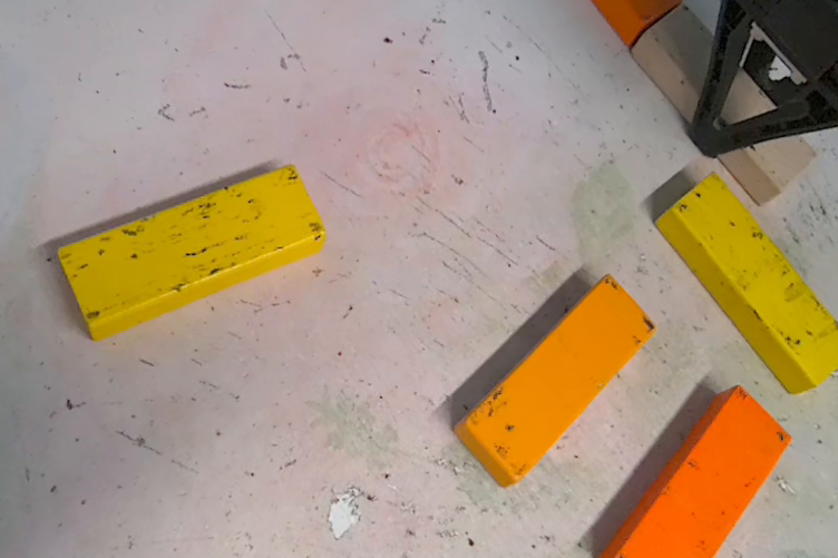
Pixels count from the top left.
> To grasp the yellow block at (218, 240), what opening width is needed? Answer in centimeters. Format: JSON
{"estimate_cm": 3.2}
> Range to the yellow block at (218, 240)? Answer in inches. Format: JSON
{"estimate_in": 10.3}
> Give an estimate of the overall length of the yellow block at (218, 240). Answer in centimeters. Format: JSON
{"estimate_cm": 8.6}
